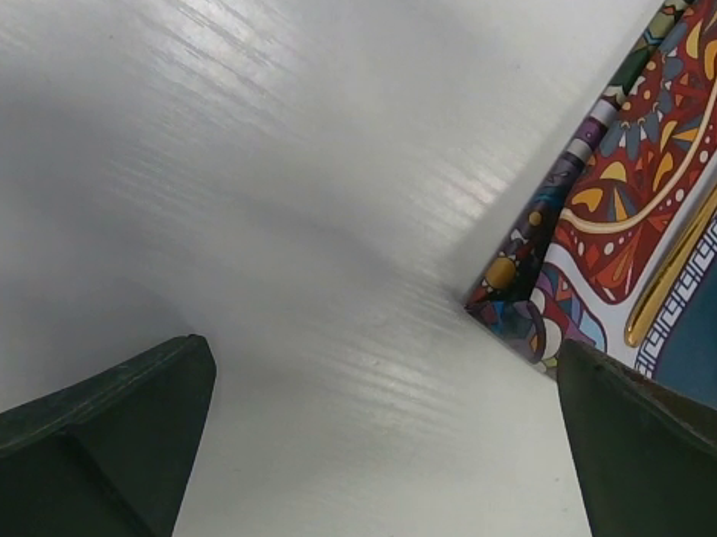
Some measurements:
Prompt: Estimate how far from the lens the gold fork is. Round it.
Response: 8 inches

Prompt: Does the gold fork lie left or right of the jaws?
Response: right

